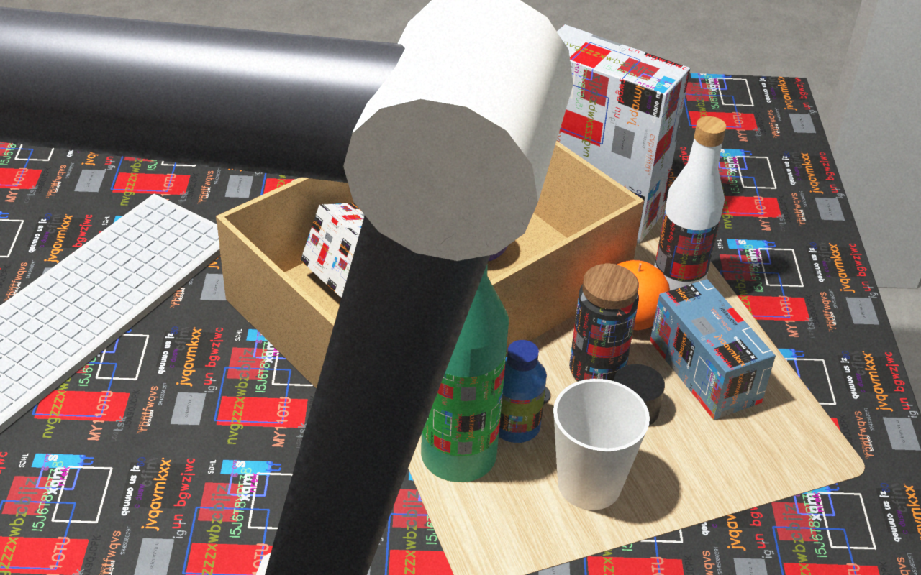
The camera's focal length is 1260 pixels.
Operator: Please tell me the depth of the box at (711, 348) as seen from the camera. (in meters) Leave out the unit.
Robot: 1.3
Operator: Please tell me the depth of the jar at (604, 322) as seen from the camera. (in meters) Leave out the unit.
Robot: 1.3
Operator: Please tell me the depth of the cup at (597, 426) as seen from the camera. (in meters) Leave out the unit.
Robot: 1.2
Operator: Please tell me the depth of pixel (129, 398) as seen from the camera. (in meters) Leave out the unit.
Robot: 1.3
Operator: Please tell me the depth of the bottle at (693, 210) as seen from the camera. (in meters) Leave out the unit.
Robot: 1.3
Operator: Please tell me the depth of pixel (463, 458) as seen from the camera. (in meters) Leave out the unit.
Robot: 1.2
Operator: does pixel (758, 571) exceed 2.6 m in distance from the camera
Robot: No.
